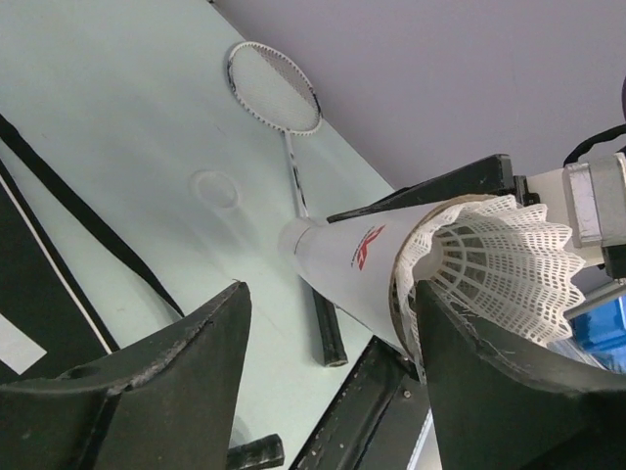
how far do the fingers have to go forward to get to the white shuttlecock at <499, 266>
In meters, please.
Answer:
0.012m
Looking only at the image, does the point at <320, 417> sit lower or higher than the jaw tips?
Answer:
lower
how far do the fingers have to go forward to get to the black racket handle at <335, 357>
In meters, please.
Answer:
0.136m
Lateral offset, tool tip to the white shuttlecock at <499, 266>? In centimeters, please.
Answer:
6.5cm right
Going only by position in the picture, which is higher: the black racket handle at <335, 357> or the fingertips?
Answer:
the fingertips
